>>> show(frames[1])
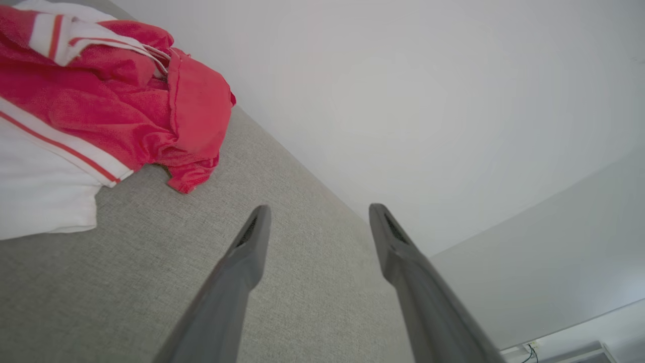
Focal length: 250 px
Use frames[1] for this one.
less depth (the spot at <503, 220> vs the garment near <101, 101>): The garment near <101, 101>.
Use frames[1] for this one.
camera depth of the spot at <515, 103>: 0.533 metres.
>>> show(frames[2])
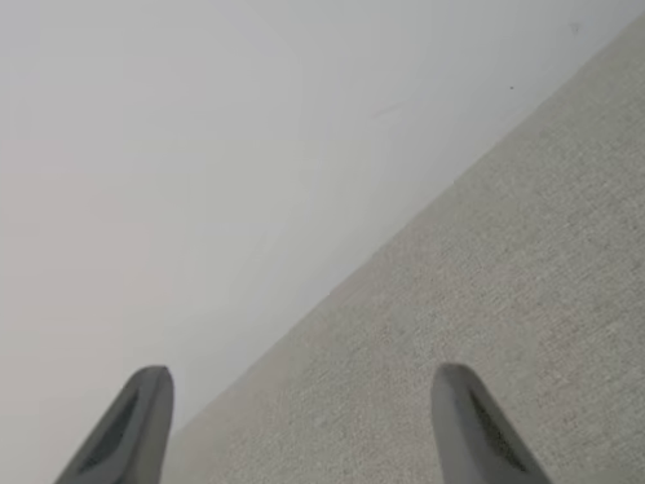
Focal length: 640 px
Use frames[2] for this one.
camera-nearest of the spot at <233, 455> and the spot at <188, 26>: The spot at <233, 455>.
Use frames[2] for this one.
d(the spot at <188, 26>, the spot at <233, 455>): 0.331 metres.
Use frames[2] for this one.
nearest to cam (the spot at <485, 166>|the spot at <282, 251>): The spot at <485, 166>.
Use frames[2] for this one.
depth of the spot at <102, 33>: 0.513 metres.
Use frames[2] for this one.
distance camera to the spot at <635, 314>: 0.232 metres.
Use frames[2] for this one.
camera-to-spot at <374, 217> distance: 0.588 metres.
